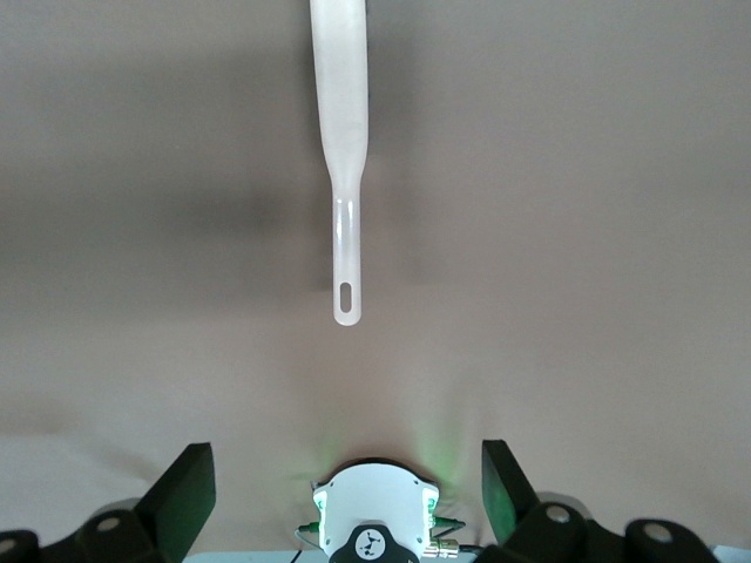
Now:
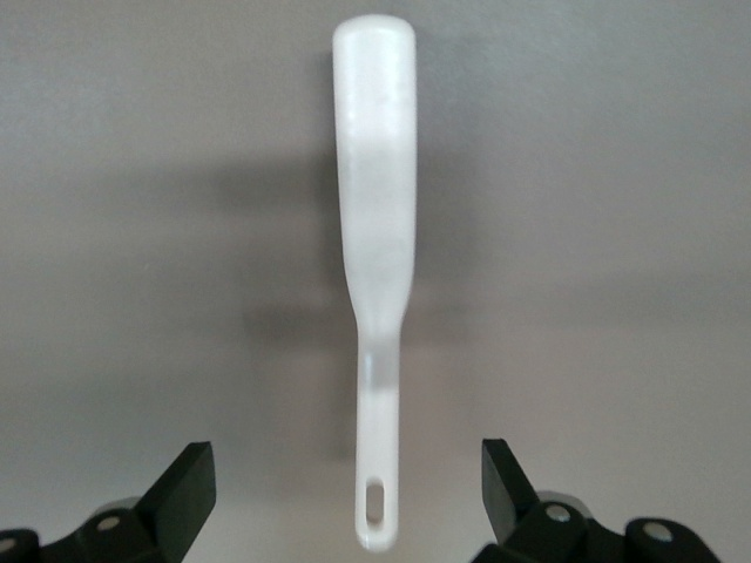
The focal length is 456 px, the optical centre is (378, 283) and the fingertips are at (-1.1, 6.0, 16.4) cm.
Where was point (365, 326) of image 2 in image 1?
[336, 181]
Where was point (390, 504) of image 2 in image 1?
[355, 298]
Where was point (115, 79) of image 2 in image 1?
out of view
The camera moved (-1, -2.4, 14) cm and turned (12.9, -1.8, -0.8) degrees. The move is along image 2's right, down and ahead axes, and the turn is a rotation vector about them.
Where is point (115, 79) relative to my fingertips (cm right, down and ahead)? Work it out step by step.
In image 1: out of view, so can't triangulate
Depth by eye ≈ 25.5 cm
Right of the camera ≈ -14.9 cm
Down from the camera ≈ -11.6 cm
From the fingertips = (right, down, depth) - fingertips = (-14.9, -11.6, 25.5) - (-1.1, 6.0, 16.4) = (-13.8, -17.6, 9.1) cm
If I closed now, would that point be between the fingertips? no
